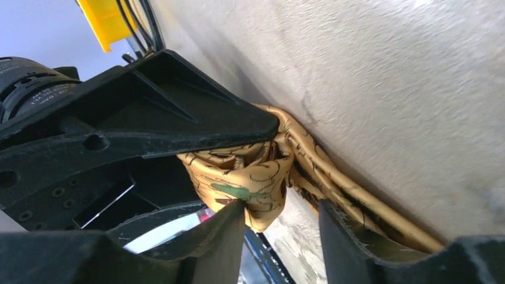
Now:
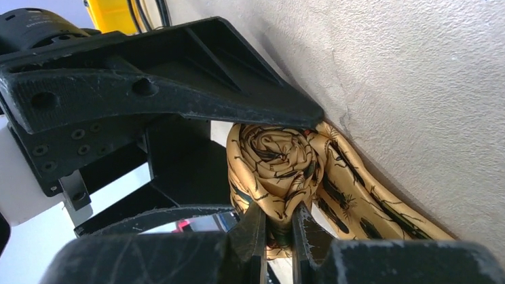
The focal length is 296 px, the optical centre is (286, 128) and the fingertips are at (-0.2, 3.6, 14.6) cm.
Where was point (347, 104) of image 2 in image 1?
[304, 86]
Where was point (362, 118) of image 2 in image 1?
[320, 99]
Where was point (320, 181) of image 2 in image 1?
[290, 168]
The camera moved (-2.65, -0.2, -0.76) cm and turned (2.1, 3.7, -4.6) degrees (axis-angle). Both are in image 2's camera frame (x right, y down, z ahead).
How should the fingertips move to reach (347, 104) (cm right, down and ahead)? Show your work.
In image 1: (304, 86)
Lens distortion: small
With the camera's turn undone = (304, 86) rotated by (-2.1, -3.7, 4.6) degrees = (288, 98)
Parallax in x = 288 - 347 = -59 px
Pixels from centre = 288 - 286 = 2 px
Depth = (focal length * move right - pixels from centre * move ahead) / parallax = (296 * (-2.65) - 2 * (-0.76)) / (-59) = (-784.4 - (-1.52)) / (-59) = -782.88 / (-59) = 13.3 cm
Right of the camera = (x - centre x) * depth / focal length = (347 - 286) * 13.3 / 296 = 2.7 cm
Down from the camera = (y - centre y) * depth / focal length = (104 - 128) * 13.3 / 296 = -1.1 cm
Offset = (right, down, depth) - fingertips = (2.7, -1.1, 13.3) - (-0.2, 3.6, 14.6) = (2.9, -4.7, -1.3) cm
Would closing now pinch that exact spot? no
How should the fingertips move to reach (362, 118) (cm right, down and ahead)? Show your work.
In image 1: (320, 99)
Lens distortion: small
With the camera's turn undone = (320, 99) rotated by (-2.1, -3.7, 4.6) degrees = (302, 112)
Parallax in x = 302 - 362 = -60 px
Pixels from centre = 302 - 286 = 16 px
Depth = (focal length * move right - pixels from centre * move ahead) / parallax = (296 * (-2.65) - 16 * (-0.76)) / (-60) = (-784.4 - (-12.16)) / (-60) = -772.24 / (-60) = 12.9 cm
Right of the camera = (x - centre x) * depth / focal length = (362 - 286) * 12.9 / 296 = 3.3 cm
Down from the camera = (y - centre y) * depth / focal length = (118 - 128) * 12.9 / 296 = -0.4 cm
Offset = (right, down, depth) - fingertips = (3.3, -0.4, 12.9) - (-0.2, 3.6, 14.6) = (3.5, -4.0, -1.7) cm
Would closing now pinch that exact spot? no
